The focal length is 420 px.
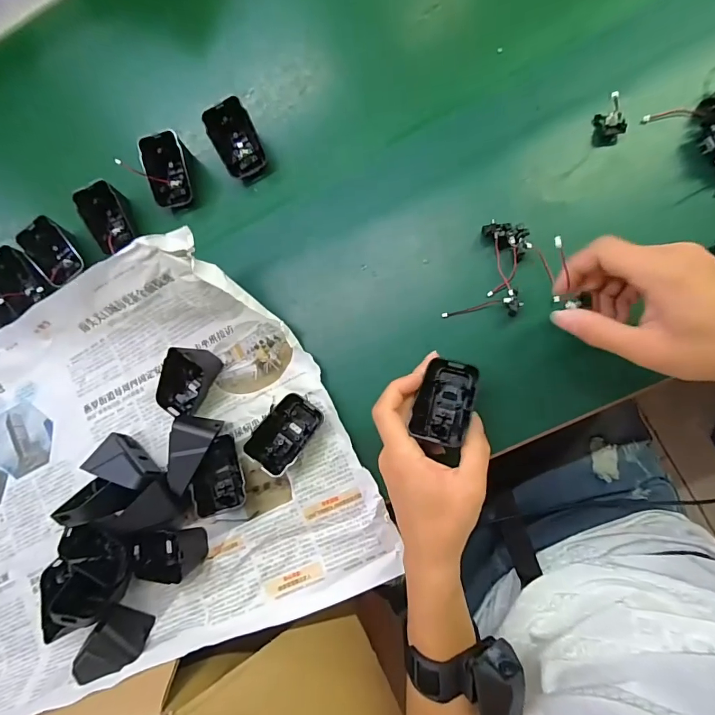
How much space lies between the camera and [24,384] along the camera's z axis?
0.451m

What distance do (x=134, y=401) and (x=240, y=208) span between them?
229 millimetres

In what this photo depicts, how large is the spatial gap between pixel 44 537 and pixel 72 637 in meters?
0.106

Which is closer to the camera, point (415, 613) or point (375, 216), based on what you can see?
point (415, 613)

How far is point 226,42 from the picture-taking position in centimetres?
70.6

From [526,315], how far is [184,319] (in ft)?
1.043

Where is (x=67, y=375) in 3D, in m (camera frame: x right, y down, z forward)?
(-0.306, 0.019, 0.439)

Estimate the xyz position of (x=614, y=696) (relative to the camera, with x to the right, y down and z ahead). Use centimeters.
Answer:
(17.5, 23.1, 28.2)

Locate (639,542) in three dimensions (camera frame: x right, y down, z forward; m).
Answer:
(0.277, 0.182, 0.408)

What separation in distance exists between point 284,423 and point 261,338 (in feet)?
0.275

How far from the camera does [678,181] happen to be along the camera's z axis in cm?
35.1

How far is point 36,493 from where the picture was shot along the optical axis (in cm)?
43.5

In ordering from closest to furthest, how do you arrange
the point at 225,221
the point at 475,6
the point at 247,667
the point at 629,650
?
the point at 629,650
the point at 247,667
the point at 225,221
the point at 475,6

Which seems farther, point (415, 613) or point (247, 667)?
point (247, 667)

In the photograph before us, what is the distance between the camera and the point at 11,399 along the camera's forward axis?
452mm

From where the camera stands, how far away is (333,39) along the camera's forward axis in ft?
2.660

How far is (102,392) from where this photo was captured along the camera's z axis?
1.426 ft

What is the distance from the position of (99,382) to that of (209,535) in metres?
0.197

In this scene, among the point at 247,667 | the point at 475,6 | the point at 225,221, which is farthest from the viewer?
the point at 475,6

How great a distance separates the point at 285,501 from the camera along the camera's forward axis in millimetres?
382

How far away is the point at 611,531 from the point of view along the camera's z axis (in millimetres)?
425

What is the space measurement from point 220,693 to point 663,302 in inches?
17.42

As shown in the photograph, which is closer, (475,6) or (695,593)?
(695,593)
